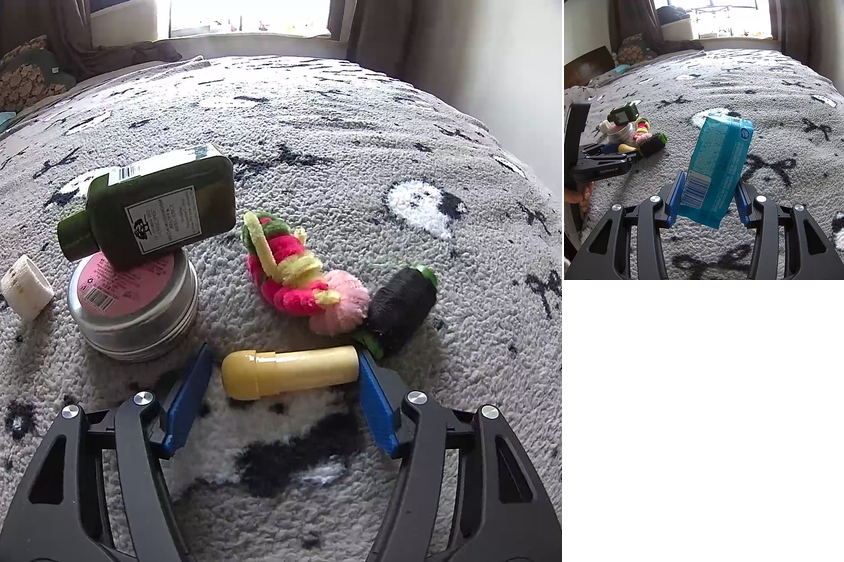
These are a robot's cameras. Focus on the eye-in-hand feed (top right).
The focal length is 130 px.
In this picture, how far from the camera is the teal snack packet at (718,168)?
Close to 0.095 m.

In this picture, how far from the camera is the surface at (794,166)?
Close to 0.152 m.

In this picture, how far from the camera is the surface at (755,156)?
Close to 0.178 m.

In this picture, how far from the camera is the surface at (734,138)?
Close to 0.097 m.

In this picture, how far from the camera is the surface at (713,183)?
Close to 0.095 m.

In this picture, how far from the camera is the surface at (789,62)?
Close to 0.496 m.

